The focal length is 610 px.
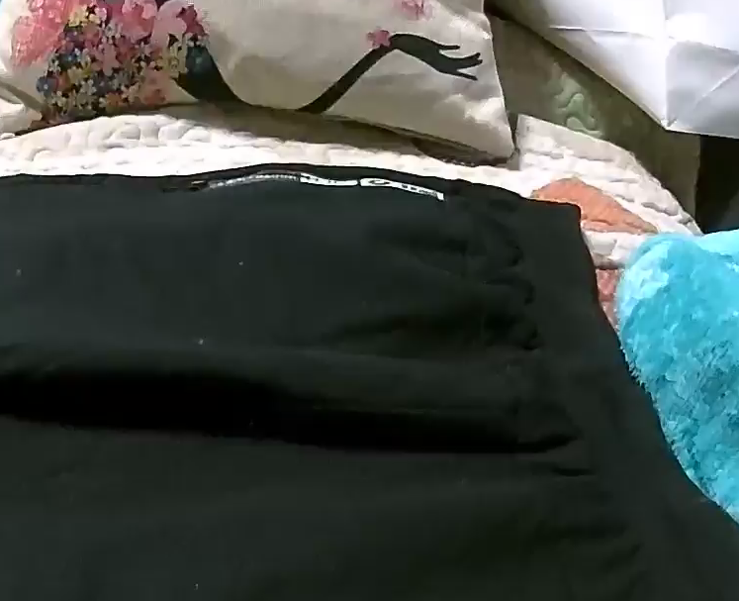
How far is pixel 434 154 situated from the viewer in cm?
41.1

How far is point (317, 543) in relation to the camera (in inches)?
7.36

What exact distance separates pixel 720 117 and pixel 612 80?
94mm

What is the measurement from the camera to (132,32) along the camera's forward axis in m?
0.352

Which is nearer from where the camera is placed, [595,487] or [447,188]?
[595,487]

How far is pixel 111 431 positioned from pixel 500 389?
152 millimetres

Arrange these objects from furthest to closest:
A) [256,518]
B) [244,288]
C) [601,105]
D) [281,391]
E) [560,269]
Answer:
1. [601,105]
2. [560,269]
3. [244,288]
4. [281,391]
5. [256,518]

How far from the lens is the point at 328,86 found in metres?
0.379

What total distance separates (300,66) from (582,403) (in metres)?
0.261

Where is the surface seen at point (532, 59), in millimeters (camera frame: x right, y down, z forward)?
(152, -224, 511)

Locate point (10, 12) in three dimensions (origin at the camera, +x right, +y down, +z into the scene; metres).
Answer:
(-0.237, -0.232, 0.355)

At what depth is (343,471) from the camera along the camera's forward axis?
0.693ft

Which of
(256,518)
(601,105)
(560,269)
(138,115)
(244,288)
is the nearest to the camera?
(256,518)

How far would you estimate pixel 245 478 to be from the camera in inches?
7.94

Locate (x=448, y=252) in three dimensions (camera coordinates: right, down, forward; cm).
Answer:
(3.8, -2.4, 29.3)

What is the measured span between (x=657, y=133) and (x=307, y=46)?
31.6cm

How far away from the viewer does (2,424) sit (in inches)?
7.74

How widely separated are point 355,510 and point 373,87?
0.278 meters

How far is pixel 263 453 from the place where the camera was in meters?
0.212

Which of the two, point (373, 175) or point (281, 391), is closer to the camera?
point (281, 391)

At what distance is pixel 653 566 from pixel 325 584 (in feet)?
0.413

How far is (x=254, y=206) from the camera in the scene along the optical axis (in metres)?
0.303

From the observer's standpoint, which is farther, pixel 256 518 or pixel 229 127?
pixel 229 127
